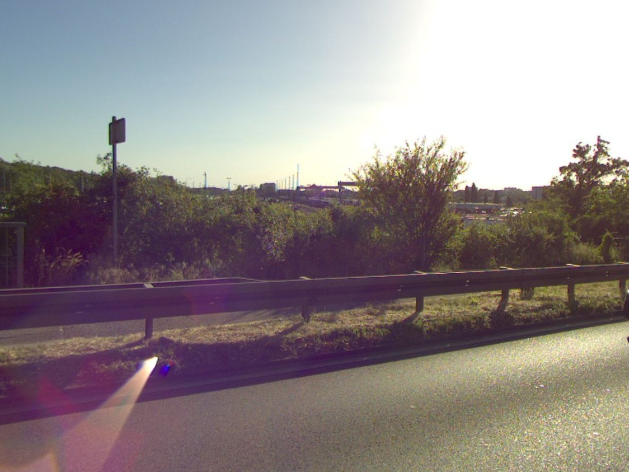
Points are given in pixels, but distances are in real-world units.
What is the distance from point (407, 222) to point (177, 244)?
5546mm

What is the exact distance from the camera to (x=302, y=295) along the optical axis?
21.3 feet

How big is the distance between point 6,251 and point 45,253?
21.2 inches

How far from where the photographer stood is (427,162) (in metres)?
14.1

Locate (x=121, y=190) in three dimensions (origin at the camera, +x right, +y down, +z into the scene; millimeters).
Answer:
(-3318, -755, 9315)

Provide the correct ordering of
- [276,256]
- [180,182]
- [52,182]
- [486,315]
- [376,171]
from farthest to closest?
[376,171] → [180,182] → [276,256] → [52,182] → [486,315]

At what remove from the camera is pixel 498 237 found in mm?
16083

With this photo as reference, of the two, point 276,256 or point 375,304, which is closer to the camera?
point 375,304

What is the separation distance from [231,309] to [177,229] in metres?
3.28

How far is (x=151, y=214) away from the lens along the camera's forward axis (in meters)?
9.98

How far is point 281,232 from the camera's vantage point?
10.6m

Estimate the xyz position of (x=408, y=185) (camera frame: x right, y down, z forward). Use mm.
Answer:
(2227, -1157, 13107)

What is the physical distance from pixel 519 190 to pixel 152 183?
13828mm

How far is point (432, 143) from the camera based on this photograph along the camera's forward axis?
44.3 feet

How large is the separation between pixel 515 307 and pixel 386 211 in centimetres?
529

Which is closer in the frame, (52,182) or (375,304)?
(375,304)

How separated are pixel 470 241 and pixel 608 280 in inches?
150

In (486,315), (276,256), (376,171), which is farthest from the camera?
(376,171)

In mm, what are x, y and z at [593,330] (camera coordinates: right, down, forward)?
(3737, 1210, 7589)

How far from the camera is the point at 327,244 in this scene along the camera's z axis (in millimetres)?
12004

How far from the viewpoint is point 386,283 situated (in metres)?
7.22

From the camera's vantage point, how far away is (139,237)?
9.35 meters
